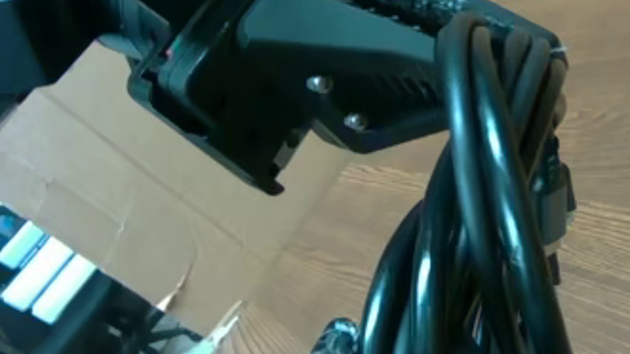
Report the depth value at the surface at (533, 271). Measure in mm. Leave out the unit.
81
farther from camera: the surface at (231, 257) or the surface at (335, 50)?
surface at (231, 257)
How much distance separates the camera from the surface at (372, 141), in mm? Leave out the unit.
199
